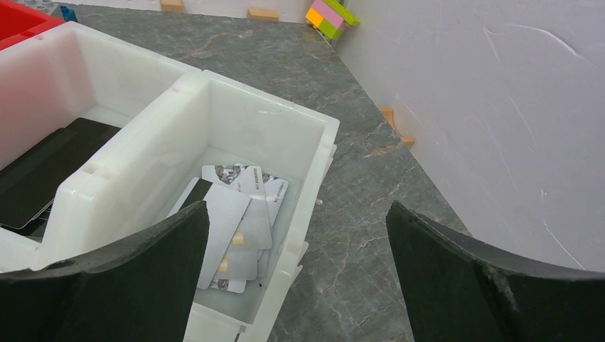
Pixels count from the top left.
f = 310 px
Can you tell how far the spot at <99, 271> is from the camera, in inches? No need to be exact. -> About 3 inches
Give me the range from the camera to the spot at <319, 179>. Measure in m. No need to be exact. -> About 0.20 meters
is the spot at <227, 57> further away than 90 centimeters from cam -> No
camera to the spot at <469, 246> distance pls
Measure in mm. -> About 89 millimeters
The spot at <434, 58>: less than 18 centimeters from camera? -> No
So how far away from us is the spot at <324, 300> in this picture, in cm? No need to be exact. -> About 23 centimeters
